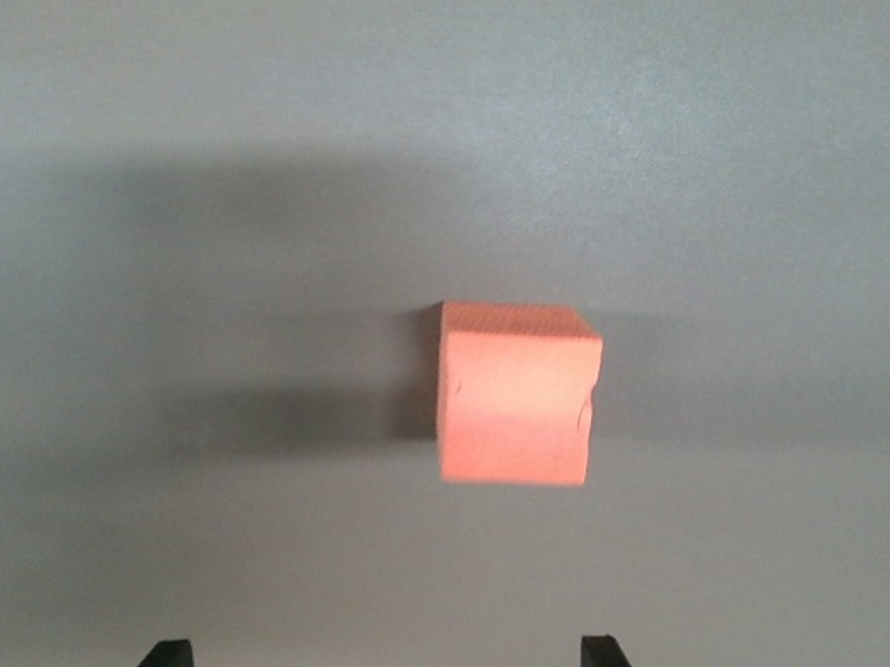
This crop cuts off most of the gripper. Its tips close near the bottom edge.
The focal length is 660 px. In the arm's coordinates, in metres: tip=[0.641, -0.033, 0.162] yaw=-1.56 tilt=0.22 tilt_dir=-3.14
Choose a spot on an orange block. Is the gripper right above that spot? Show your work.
Orange block: at (513, 396)
Going straight down, the gripper lands at: (407, 416)
Gap right in the image ~ 0.043 m
Gap up in the image ~ 0.033 m
Image right, in the arm's axes = (cos(yaw), sin(yaw)) = (cos(-1.56), sin(-1.56)) = (0.011, -1.000)
Image up, in the arm's axes = (-sin(yaw), cos(yaw)) = (1.000, 0.011)
Move = gap right * image right + gap up * image up = 0.043 * (0.011, -1.000) + 0.033 * (1.000, 0.011) = (0.033, -0.043) m
New position = tip + move = (0.641, -0.033) + (0.033, -0.043) = (0.674, -0.076) m
Length of the move = sqrt(0.033**2 + (-0.043)**2) = 0.054 m
Lined up (within 0.02 m)? 0.054 >= 0.02, so no
